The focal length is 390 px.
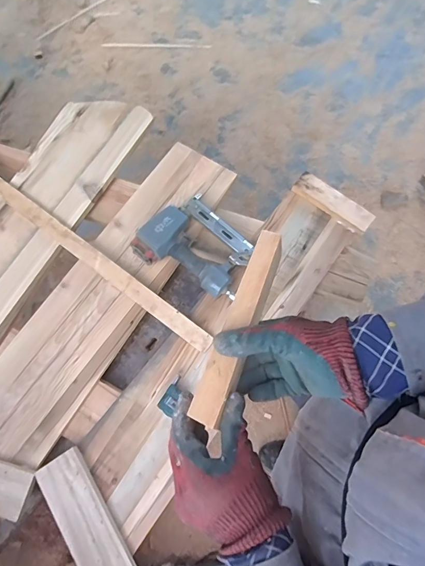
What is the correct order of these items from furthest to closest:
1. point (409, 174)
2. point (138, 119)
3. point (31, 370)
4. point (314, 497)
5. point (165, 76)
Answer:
point (165, 76) → point (409, 174) → point (138, 119) → point (31, 370) → point (314, 497)

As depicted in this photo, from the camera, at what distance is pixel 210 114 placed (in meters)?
1.737

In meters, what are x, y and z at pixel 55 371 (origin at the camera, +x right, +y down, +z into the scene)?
(-0.366, 0.207, 0.911)

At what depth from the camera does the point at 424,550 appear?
0.238 m

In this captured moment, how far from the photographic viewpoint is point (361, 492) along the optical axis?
0.299 metres

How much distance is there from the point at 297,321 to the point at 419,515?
19.3 cm

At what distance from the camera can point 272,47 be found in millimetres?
1837

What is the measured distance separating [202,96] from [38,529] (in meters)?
1.804

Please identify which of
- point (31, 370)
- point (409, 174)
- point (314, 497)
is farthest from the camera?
point (409, 174)

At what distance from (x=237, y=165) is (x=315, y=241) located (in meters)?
0.862

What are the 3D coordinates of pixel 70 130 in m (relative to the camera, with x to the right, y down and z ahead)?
(-0.394, -0.423, 1.079)

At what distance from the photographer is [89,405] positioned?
908 millimetres

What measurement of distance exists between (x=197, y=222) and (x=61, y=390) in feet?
1.694

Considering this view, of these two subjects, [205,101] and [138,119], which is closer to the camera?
[138,119]

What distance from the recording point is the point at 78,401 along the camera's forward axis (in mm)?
903

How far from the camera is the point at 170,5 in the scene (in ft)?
6.382

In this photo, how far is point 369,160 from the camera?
1.679m

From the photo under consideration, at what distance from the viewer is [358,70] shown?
1760 mm

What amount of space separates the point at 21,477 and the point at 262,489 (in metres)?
0.705

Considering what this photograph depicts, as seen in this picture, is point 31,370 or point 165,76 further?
point 165,76

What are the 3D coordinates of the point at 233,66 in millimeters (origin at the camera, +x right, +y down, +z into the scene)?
(100, -1024, 1825)

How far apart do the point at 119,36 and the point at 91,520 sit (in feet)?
6.758
